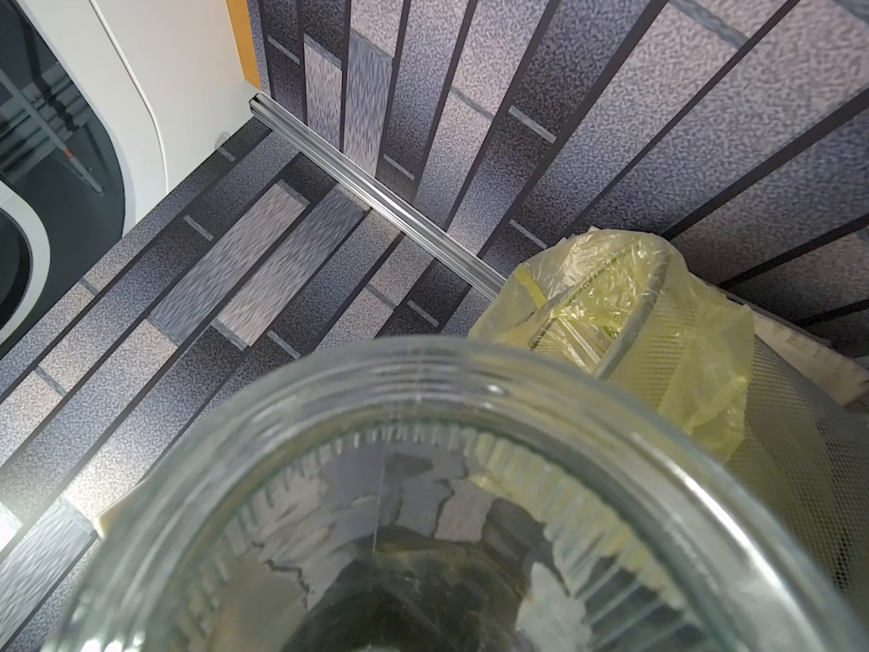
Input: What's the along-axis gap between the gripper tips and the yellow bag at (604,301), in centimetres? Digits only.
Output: 35.7
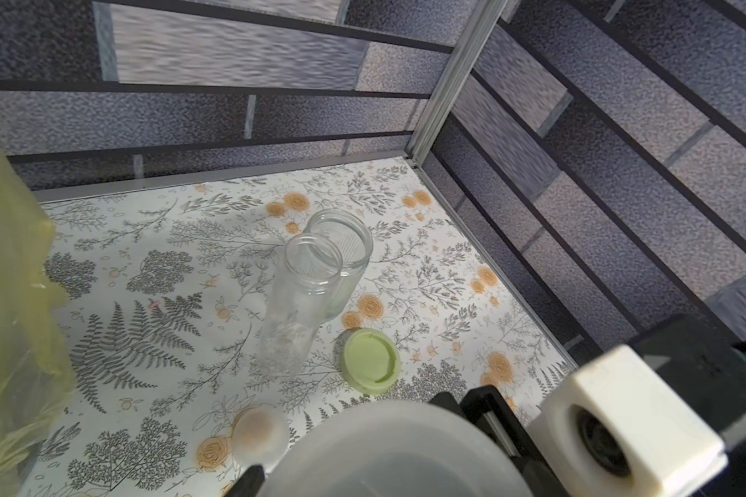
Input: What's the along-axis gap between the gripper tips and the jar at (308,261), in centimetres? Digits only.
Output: 22.6
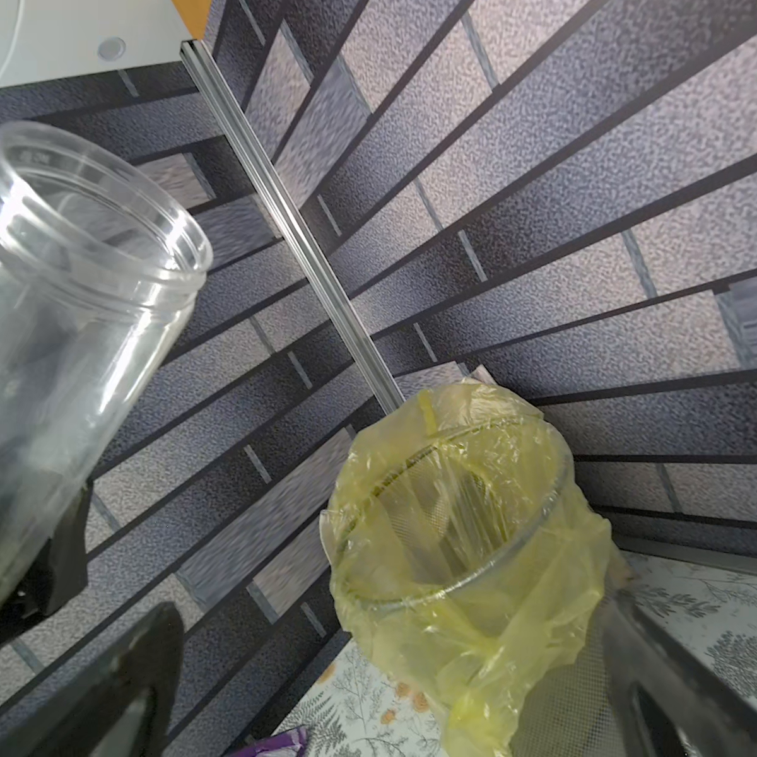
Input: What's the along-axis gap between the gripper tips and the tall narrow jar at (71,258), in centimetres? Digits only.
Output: 3.0
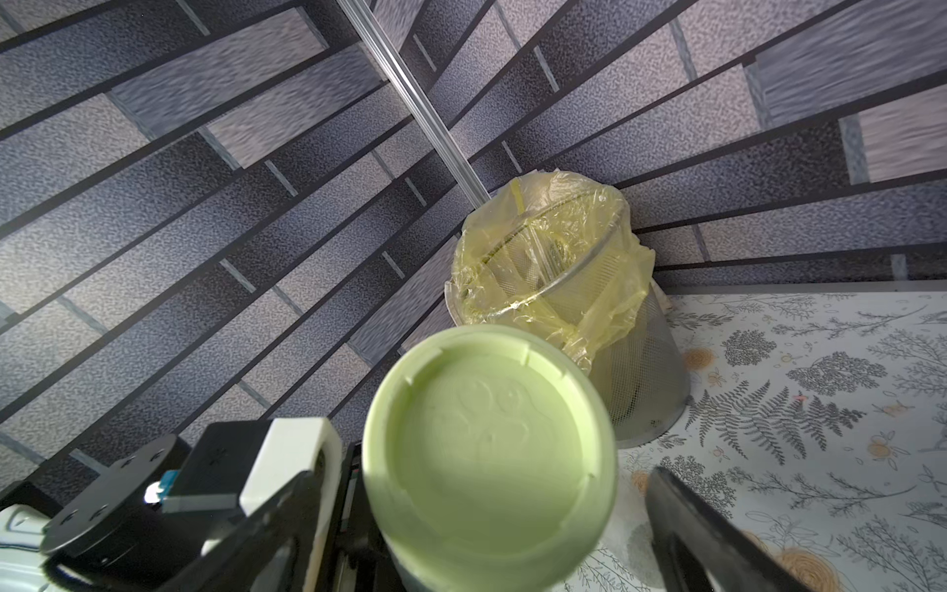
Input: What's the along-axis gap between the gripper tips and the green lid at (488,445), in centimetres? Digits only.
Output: 1.8
